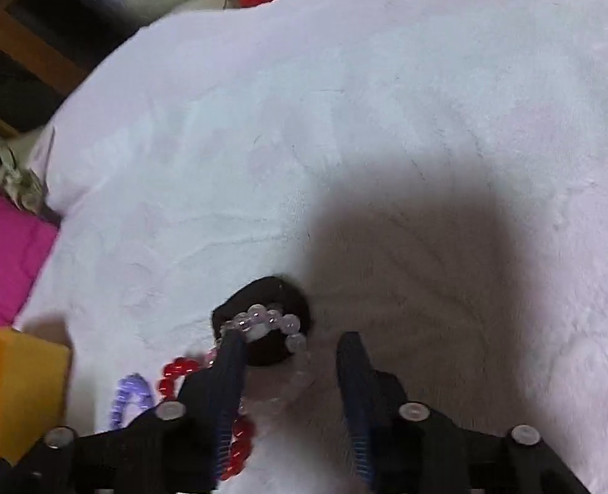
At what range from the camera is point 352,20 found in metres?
0.25

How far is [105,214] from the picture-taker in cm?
39.0

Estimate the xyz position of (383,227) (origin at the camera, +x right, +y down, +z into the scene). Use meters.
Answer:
(0.034, -0.008, 0.156)

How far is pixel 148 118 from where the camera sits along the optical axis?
0.41 meters

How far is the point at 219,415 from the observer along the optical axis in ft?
0.27

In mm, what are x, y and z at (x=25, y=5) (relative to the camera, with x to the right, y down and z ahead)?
(-672, -593, 582)

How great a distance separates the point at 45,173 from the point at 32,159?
0.225ft

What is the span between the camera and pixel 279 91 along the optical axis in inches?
10.20

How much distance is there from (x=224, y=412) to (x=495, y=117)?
15.5 centimetres

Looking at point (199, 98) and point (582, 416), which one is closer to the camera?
point (582, 416)

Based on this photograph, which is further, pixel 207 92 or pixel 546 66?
pixel 207 92

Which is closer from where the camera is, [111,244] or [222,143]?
[222,143]

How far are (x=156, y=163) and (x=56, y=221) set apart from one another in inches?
15.47

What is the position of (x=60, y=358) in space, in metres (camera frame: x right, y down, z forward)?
(-0.215, 0.101, 0.273)

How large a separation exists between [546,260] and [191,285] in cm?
18.6

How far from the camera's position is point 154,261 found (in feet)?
0.85

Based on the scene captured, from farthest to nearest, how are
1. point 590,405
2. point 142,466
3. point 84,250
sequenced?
point 84,250 > point 590,405 > point 142,466

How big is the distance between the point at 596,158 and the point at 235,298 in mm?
168

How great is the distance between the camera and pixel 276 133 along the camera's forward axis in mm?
235

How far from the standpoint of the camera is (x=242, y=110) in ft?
0.93

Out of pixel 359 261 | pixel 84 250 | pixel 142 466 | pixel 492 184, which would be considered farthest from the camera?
pixel 84 250

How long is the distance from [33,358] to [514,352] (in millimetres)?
337

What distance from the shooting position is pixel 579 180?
4.43 inches
